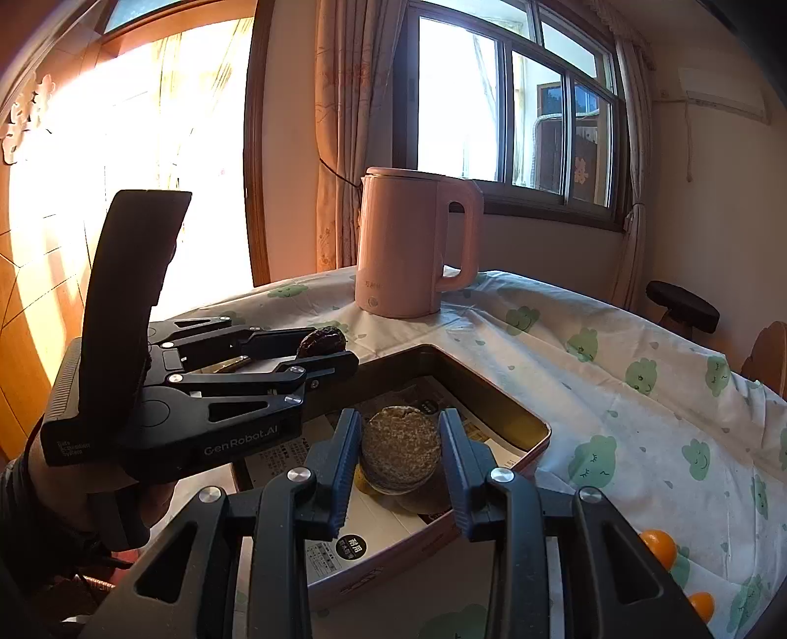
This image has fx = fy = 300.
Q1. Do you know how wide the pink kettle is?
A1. 170 mm or so.

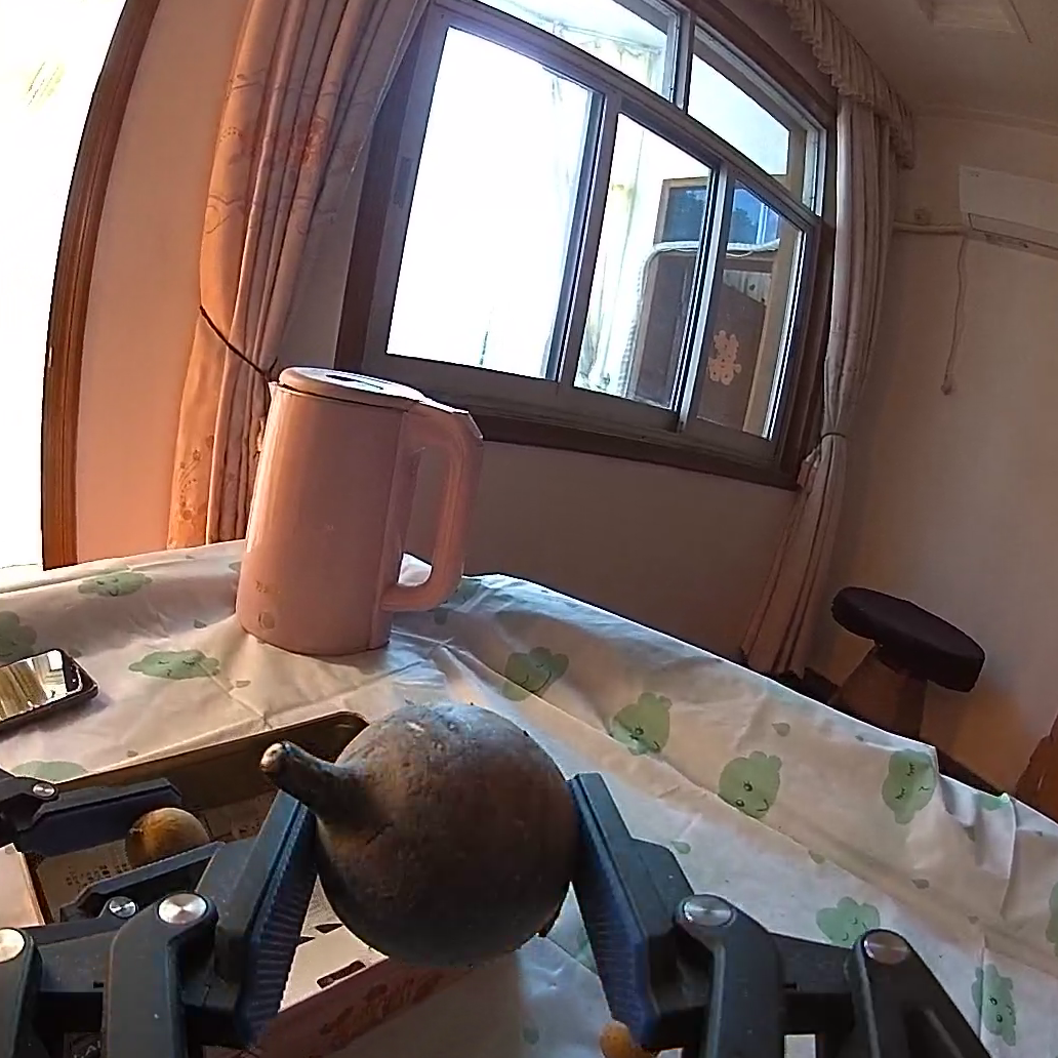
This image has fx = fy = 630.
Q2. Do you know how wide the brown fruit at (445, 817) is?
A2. 44 mm or so.

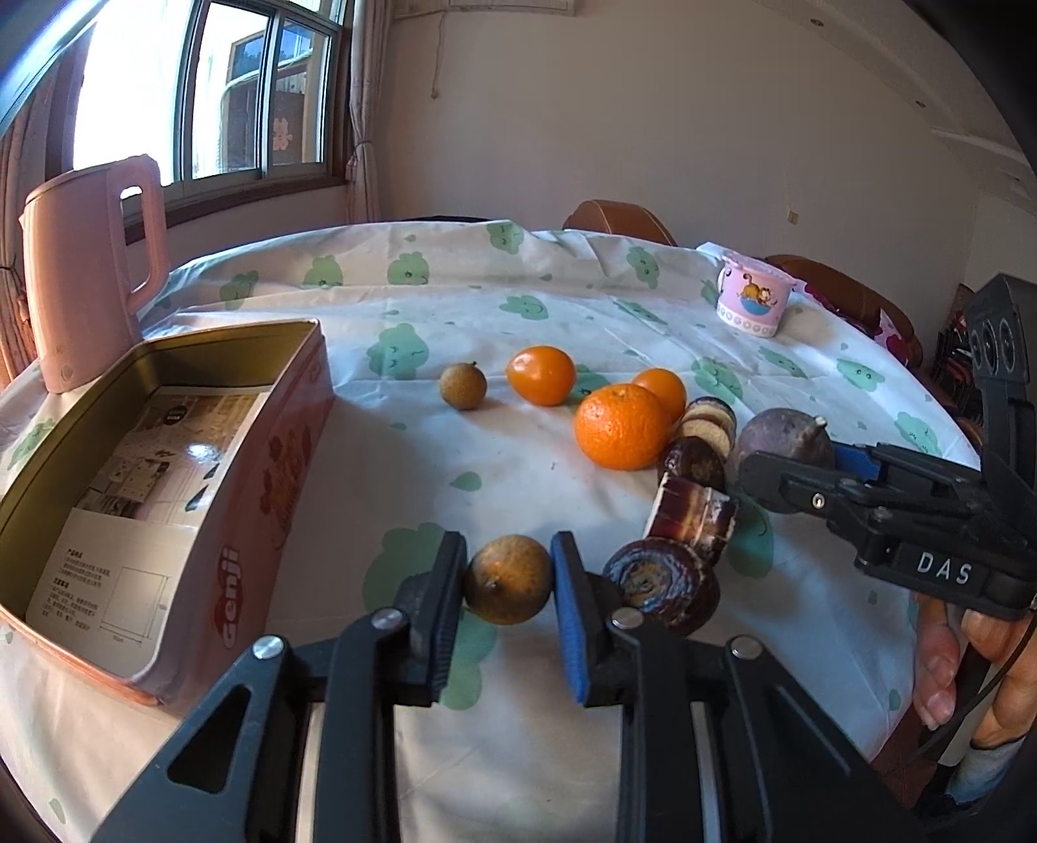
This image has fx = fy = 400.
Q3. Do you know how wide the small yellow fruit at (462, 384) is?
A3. 26 mm or so.

